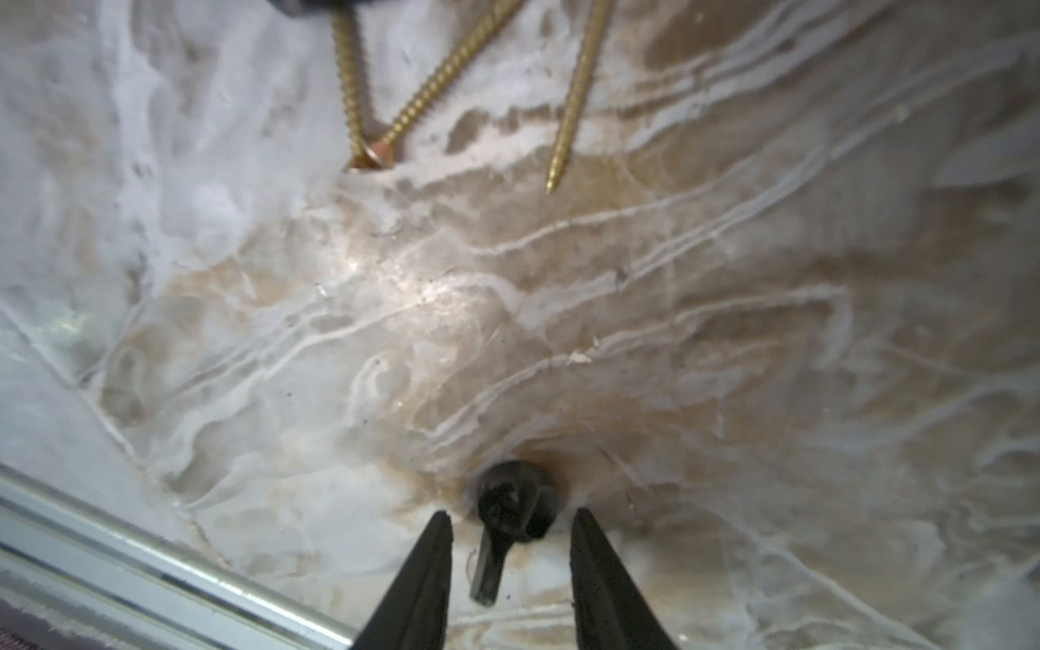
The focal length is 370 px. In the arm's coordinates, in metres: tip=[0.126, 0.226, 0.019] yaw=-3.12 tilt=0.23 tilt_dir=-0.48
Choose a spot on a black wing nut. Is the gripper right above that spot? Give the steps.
Black wing nut: pixel (487, 569)
Spot straight below the gripper: (508, 530)
Gap right in the picture ≈ -0.004 m
Gap up in the picture ≈ -0.009 m
Picture right, in the arm's axes = (cos(yaw), sin(yaw)) = (cos(-3.12), sin(-3.12)) = (-1.000, -0.022)
Picture up, in the arm's axes = (-sin(yaw), cos(yaw)) = (0.022, -1.000)
Move = gap right × picture right + gap up × picture up = -0.004 × (-1.000, -0.022) + (-0.009) × (0.022, -1.000) = (0.004, 0.009) m
Target = tip + move = (0.126, 0.226) + (0.004, 0.009) = (0.130, 0.235) m
Distance to move = √(0.004² + 0.009²) = 0.010 m
Lined up (within 0.02 m)? 0.010 < 0.02, so yes
